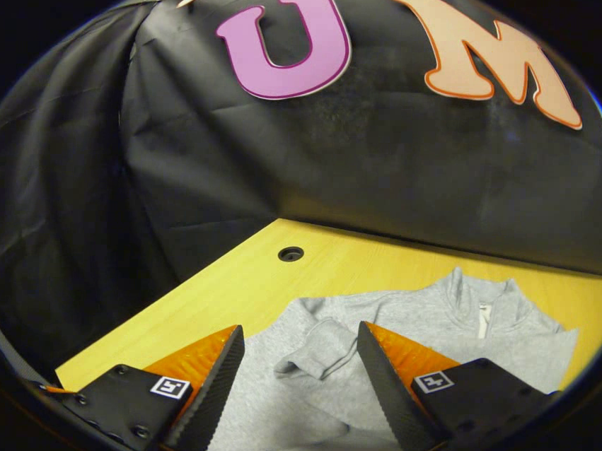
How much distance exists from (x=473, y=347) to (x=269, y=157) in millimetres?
518

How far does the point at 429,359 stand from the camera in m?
0.082

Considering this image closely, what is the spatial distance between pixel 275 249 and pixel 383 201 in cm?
24.6

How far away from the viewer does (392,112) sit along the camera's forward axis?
30.2cm

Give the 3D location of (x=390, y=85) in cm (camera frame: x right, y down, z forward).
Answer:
(14.2, -25.3, 27.6)

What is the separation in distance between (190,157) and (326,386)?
54.9 centimetres

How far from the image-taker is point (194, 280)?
1.317 feet

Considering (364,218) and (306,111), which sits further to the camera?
(364,218)

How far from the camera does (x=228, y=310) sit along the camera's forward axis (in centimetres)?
32.3

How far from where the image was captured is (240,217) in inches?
21.57

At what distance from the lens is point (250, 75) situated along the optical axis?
34.2cm

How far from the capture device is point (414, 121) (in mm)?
294

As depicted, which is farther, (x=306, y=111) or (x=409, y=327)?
(x=306, y=111)

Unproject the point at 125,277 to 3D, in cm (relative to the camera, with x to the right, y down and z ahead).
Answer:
(-57.6, 18.7, 56.3)

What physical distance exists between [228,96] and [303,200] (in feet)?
0.996

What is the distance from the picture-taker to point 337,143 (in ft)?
1.246

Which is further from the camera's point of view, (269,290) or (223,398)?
(269,290)

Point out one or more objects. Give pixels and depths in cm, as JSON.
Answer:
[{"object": "garment", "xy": [412, 326], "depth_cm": 24.8}, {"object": "sleeve cuff", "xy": [317, 355], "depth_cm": 21.8}]
